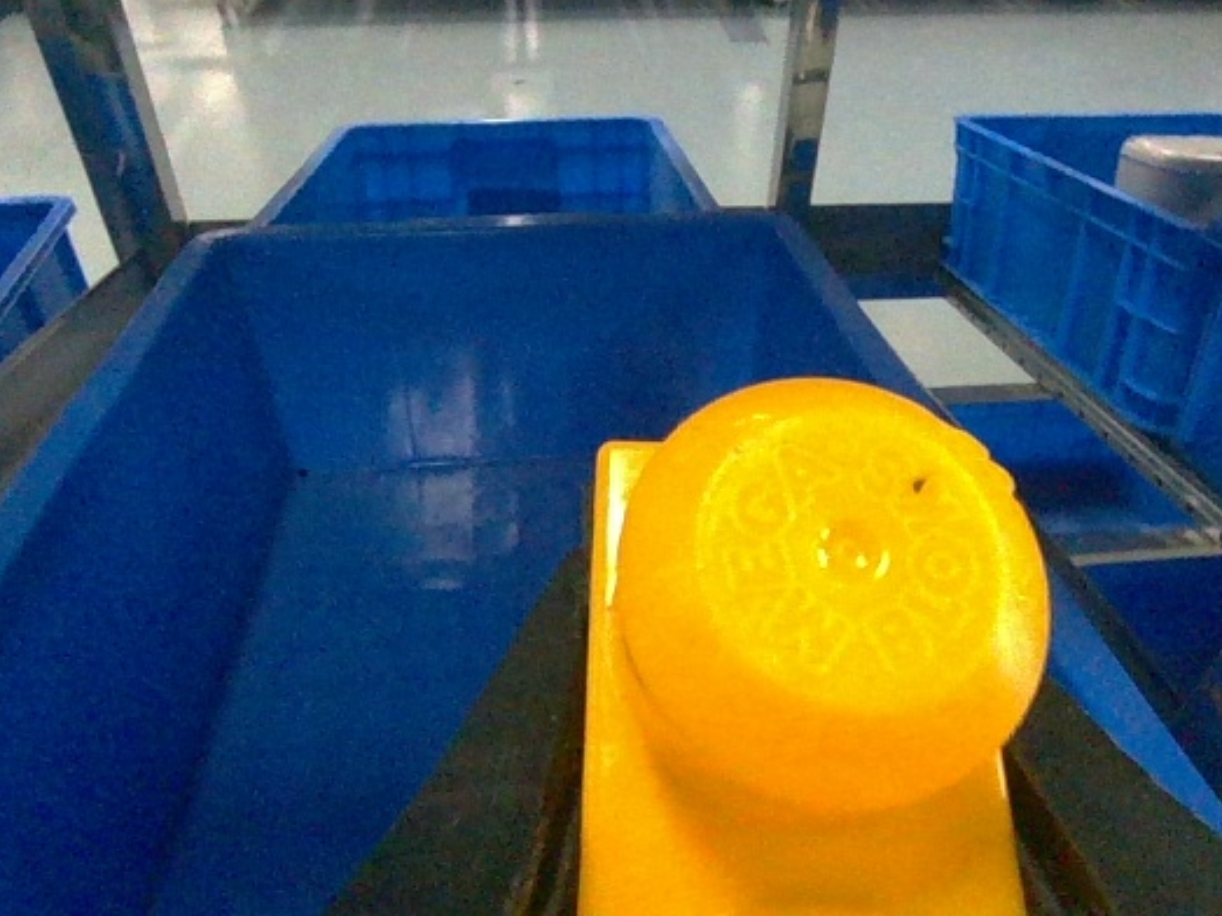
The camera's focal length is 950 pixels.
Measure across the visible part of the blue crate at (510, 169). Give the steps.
Physical size ≈ 33.0 cm
Endpoints: (296, 176), (691, 164)
Size in pixels = √((691 - 296)² + (176 - 164)²) = 395 px
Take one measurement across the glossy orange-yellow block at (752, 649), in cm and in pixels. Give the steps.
Physical size ≈ 3.4 cm
Endpoints: (592, 643), (1042, 660)
Size in pixels = √((1042 - 592)² + (660 - 643)²) = 450 px
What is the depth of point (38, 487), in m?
0.342
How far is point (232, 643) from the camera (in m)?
0.489
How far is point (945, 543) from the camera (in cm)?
6.6
